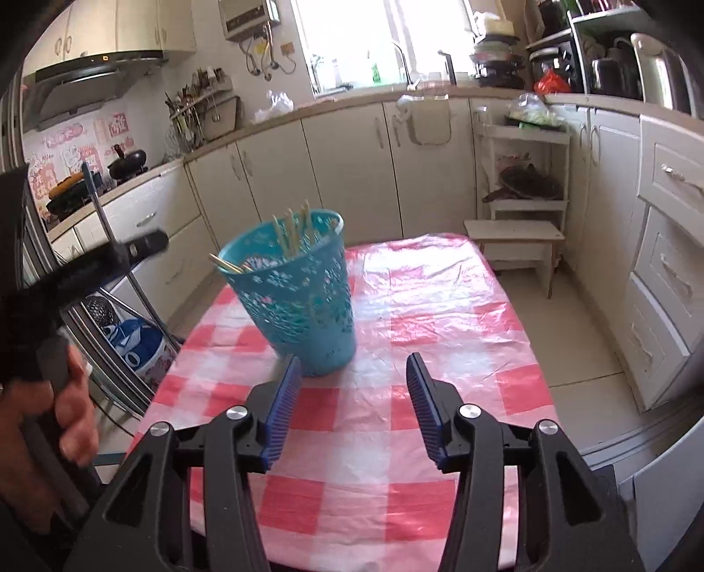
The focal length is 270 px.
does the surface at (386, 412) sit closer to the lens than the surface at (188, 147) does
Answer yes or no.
yes
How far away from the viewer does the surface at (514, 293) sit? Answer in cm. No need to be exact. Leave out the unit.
94
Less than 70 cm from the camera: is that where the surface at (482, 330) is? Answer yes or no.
yes
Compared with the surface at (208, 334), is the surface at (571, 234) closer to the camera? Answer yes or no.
no
